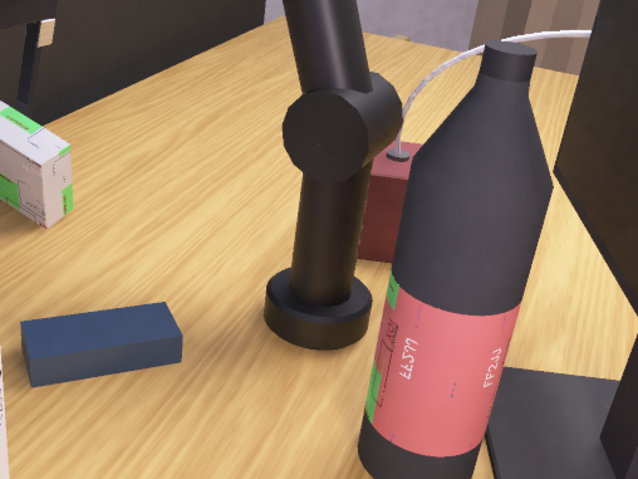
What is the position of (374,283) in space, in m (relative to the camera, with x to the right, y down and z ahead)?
(0.057, 0.045, 0.832)

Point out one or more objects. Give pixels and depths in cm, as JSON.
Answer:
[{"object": "block", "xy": [99, 343], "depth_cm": 64.0}, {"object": "bottle", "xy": [456, 283], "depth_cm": 49.4}]

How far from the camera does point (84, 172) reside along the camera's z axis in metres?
0.98

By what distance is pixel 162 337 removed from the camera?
65.8 centimetres

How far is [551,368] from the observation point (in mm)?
737

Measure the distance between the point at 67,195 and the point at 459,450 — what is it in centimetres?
49.7

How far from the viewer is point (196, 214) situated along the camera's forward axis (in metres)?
0.92

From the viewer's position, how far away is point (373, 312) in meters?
0.78

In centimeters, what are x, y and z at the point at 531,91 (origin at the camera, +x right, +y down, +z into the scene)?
(40.2, -28.0, 154.1)

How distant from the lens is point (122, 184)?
96.4cm

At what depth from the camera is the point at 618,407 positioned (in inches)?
24.23

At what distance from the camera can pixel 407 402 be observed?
54.3cm
